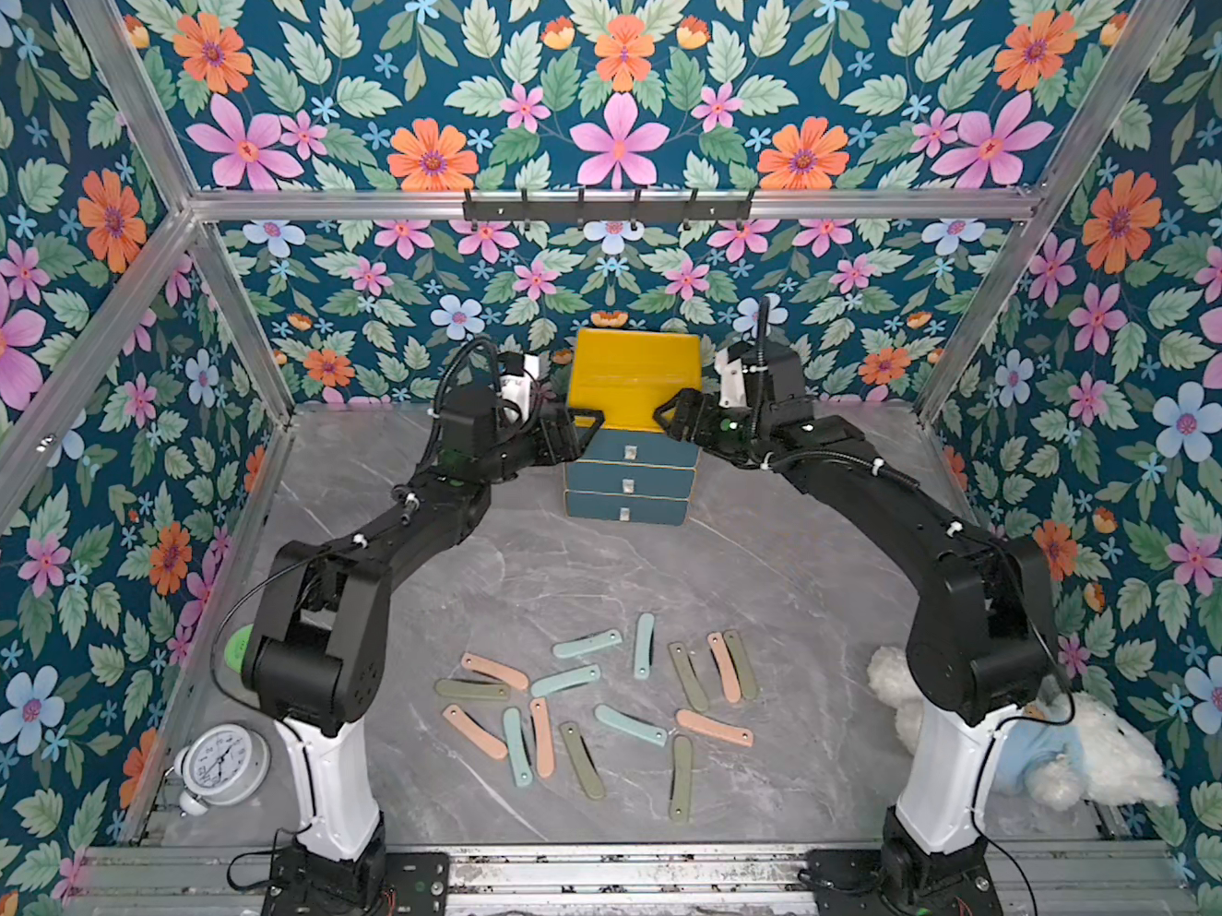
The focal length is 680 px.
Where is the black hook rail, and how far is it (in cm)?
(527, 212), 93.6 cm
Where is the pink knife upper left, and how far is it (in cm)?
(484, 665), 91.3 cm
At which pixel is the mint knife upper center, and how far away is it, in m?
(612, 637), 0.938 m
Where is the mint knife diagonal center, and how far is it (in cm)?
(604, 712), 87.8 cm
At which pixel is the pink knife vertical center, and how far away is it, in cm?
(539, 706), 88.0 cm
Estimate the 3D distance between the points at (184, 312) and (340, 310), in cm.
22.2
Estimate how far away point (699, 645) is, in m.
0.940
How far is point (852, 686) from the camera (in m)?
0.905
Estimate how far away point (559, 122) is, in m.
0.872
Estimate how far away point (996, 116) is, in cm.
87.1
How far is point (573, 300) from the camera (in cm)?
109.4
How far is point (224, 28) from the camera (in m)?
0.788
